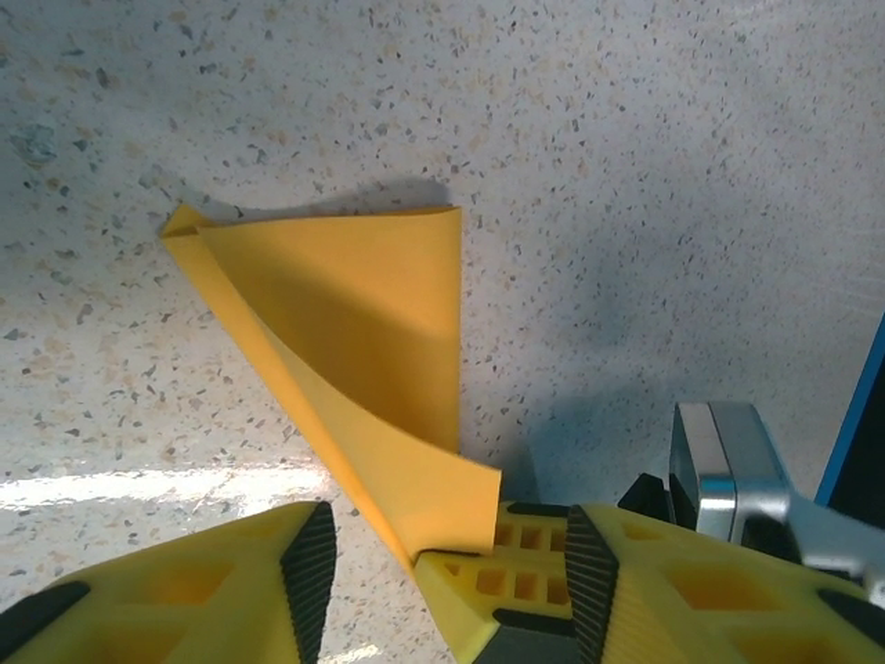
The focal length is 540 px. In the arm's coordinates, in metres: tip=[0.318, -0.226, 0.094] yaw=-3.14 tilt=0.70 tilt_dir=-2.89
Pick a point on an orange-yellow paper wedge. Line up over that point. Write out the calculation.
Orange-yellow paper wedge: pixel (339, 307)
Where the gripper would land: (276, 385)
Offset right in the picture ≈ 0.023 m
Offset up in the picture ≈ 0.019 m
Picture right, in the arm's axes = (cos(yaw), sin(yaw)) = (cos(-3.14), sin(-3.14)) = (-1.000, -0.002)
Picture up, in the arm's axes = (-sin(yaw), cos(yaw)) = (0.002, -1.000)
Move = offset right × picture right + offset up × picture up = 0.023 × (-1.000, -0.002) + 0.019 × (0.002, -1.000) = (-0.023, -0.019) m
Target = tip + move = (0.318, -0.226) + (-0.023, -0.019) = (0.295, -0.245) m
Length of the move = √((-0.023)² + (-0.019)²) = 0.030 m
Lined up to begin with (within 0.02 m)? 0.030 ≥ 0.02, so no
